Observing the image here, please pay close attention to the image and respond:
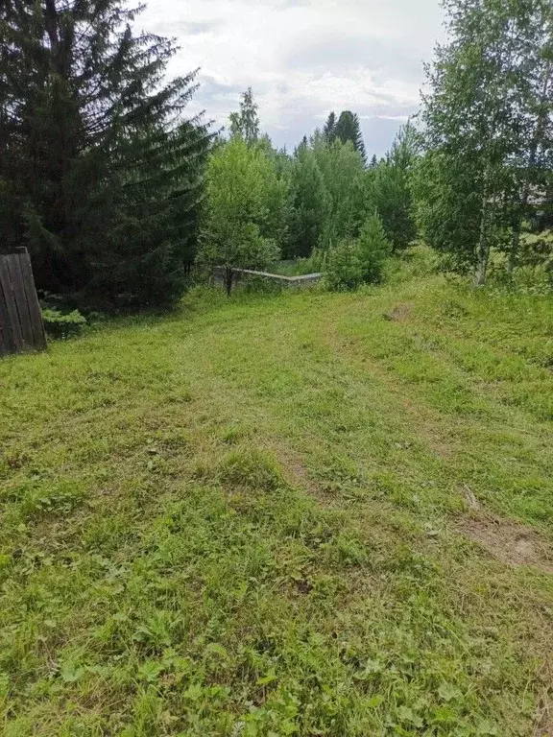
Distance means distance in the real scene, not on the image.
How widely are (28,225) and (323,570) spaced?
783 cm

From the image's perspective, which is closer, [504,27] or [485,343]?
[485,343]

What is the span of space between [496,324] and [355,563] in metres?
5.92

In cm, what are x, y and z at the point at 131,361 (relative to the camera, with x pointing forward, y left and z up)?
(569, 192, 9)

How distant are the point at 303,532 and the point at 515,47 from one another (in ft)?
33.2

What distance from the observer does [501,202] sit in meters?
9.09

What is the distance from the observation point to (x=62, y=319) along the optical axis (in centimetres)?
767

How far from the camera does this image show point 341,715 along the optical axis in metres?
1.74

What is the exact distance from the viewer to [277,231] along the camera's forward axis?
1581 cm

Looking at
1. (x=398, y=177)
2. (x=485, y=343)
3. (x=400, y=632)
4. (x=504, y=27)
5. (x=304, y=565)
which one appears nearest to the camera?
(x=400, y=632)

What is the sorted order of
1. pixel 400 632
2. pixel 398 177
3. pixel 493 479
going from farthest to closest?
1. pixel 398 177
2. pixel 493 479
3. pixel 400 632

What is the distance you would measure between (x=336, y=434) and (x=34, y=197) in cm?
744

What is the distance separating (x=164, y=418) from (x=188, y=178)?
25.7 ft

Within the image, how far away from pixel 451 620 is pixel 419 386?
132 inches

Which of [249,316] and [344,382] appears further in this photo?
[249,316]

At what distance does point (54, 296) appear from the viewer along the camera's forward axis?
27.4ft

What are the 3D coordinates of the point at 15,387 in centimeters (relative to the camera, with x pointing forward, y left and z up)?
(478, 289, -21)

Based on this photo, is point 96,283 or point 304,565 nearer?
point 304,565

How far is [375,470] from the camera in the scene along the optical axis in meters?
3.46

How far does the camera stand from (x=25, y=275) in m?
6.32

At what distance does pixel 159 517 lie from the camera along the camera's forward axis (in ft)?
9.28

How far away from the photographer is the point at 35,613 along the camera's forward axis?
84.7 inches

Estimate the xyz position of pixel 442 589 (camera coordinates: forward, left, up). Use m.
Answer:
(2.36, -0.91, -1.21)
